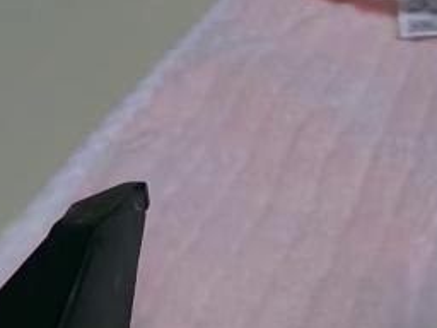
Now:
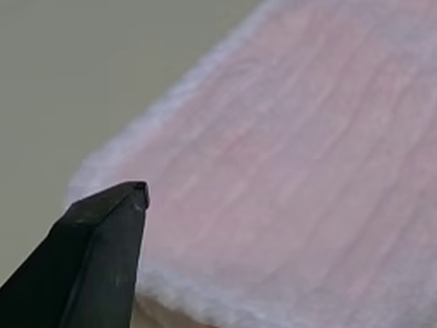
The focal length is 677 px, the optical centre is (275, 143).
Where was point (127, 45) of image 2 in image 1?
[9, 118]
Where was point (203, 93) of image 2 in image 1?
[95, 173]
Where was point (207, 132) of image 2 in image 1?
hidden
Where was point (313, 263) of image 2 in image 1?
out of view
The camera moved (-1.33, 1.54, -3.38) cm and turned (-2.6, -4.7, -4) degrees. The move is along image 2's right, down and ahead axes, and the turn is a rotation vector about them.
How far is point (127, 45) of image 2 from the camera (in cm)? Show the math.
Match in image 1: (9, 118)
Lens distortion: small
Without the rotation = (9, 118) rotated by (2.6, 4.7, 4) degrees = (74, 72)
Disparity in x = 74 - 127 = -53 px
Pixels from centre = 74 - 275 = -201 px
Depth = (focal length × move right - pixels from centre × move ahead) / disparity = (677 × (-1.33) - (-201) × (-3.38)) / (-53) = (-900.41 - 679.38) / (-53) = -1579.79 / (-53) = 29.8 cm
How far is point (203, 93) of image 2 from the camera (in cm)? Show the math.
Match in image 1: (95, 173)
Lens distortion: small
Without the rotation = (95, 173) rotated by (2.6, 4.7, 4) degrees = (153, 132)
Disparity in x = 153 - 203 = -50 px
Pixels from centre = 153 - 275 = -122 px
Depth = (focal length × move right - pixels from centre × move ahead) / disparity = (677 × (-1.33) - (-122) × (-3.38)) / (-50) = (-900.41 - 412.36) / (-50) = -1312.77 / (-50) = 26.3 cm
